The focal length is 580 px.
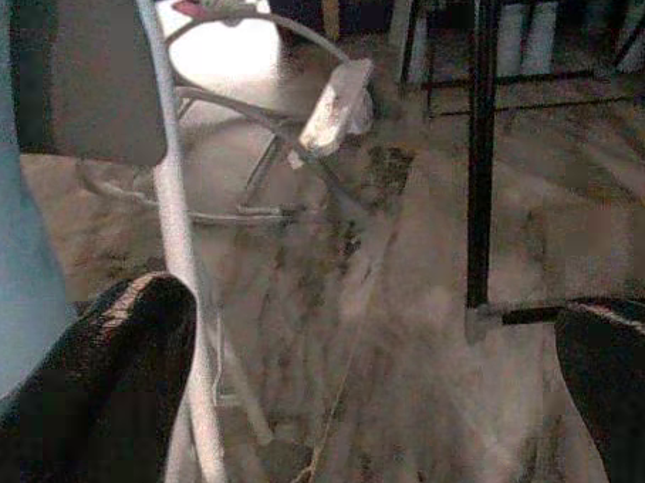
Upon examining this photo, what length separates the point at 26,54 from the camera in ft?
1.167

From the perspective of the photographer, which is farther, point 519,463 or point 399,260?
point 399,260

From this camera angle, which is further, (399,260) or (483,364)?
(399,260)

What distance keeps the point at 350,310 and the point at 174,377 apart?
35.99 inches

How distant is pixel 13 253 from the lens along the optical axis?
1.132ft

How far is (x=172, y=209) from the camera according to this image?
392 mm

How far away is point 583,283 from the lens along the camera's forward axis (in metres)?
1.013

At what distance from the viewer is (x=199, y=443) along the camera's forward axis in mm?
436

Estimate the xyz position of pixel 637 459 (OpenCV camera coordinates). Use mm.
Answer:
(43, 30, 75)

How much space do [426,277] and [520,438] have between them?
332 millimetres

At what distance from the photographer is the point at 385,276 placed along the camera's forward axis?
3.446 feet

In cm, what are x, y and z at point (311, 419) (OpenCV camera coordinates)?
(-1.6, 26.8, 85.4)

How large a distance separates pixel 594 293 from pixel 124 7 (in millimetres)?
906

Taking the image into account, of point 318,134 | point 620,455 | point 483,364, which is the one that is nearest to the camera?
point 620,455

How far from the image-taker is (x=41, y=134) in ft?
1.217

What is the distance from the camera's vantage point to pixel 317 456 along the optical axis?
813 millimetres
